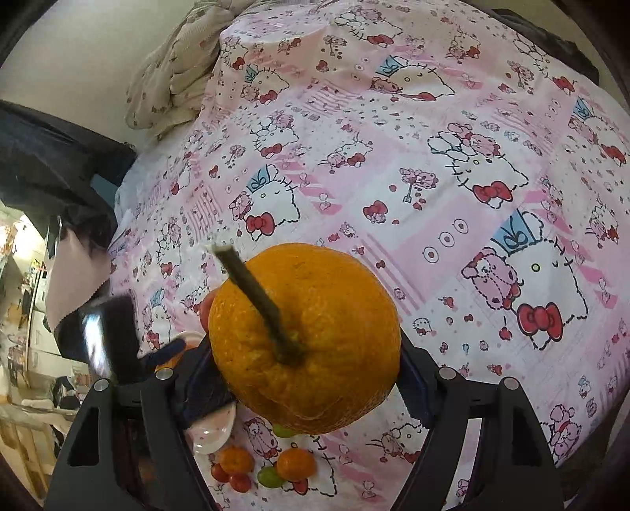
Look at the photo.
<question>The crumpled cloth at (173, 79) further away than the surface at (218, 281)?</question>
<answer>yep</answer>
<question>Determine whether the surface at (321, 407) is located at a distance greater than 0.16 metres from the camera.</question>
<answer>nope</answer>
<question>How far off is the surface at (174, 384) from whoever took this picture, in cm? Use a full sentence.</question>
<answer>The camera sees the surface at (174, 384) at a depth of 6.9 centimetres.</answer>
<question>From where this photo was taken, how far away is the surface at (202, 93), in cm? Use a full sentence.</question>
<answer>The z-distance from the camera to the surface at (202, 93) is 59.6 centimetres.</answer>
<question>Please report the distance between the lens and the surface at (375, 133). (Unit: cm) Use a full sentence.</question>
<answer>The estimated depth of the surface at (375, 133) from the camera is 30.4 centimetres.</answer>
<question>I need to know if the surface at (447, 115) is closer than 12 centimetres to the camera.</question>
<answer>nope</answer>
